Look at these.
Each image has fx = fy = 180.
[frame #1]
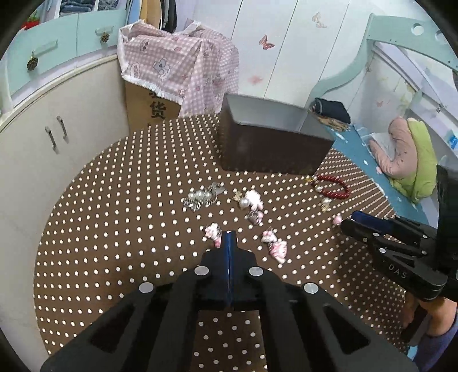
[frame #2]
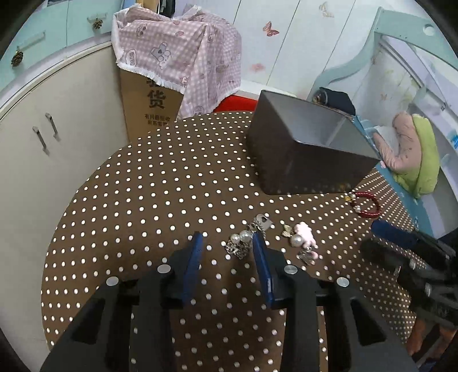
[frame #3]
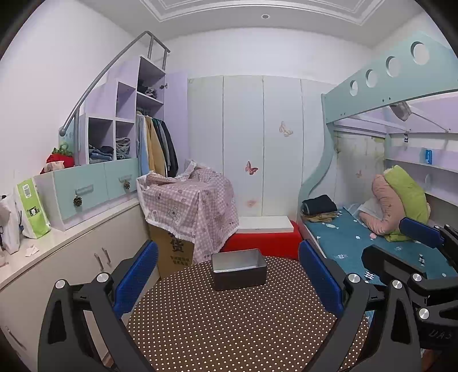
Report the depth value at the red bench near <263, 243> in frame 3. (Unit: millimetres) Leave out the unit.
1523
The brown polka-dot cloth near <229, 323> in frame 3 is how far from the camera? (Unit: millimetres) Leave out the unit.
317
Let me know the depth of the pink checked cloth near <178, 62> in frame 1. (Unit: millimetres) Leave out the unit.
595
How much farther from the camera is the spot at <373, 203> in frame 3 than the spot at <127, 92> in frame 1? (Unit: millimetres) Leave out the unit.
480
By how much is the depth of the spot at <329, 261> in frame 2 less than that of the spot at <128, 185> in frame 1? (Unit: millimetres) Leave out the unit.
34
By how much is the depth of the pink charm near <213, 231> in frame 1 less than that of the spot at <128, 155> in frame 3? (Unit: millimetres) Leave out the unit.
1050
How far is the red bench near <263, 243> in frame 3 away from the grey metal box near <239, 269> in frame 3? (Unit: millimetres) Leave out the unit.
1163
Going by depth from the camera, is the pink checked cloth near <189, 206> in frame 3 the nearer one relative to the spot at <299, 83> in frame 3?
Yes
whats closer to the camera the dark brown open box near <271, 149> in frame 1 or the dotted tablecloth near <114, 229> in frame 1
dotted tablecloth
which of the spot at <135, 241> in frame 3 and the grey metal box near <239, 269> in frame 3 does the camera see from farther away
spot at <135, 241> in frame 3
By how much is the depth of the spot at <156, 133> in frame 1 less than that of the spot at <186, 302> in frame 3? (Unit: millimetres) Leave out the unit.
137
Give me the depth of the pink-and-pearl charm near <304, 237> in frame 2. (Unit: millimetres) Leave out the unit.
145
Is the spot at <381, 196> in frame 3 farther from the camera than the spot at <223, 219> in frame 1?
Yes
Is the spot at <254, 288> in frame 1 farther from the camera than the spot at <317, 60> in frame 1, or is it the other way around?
spot at <317, 60> in frame 1
